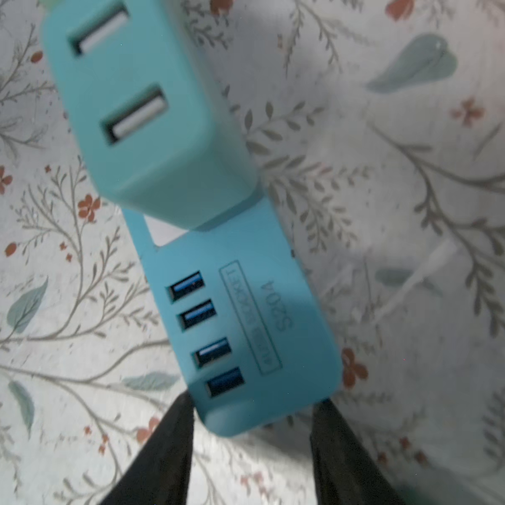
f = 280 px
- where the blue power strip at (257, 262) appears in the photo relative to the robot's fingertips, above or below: Above.
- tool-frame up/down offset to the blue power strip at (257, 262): Up: 0.043 meters.
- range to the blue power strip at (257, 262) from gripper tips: 0.046 meters.
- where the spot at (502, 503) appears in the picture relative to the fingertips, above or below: Below.
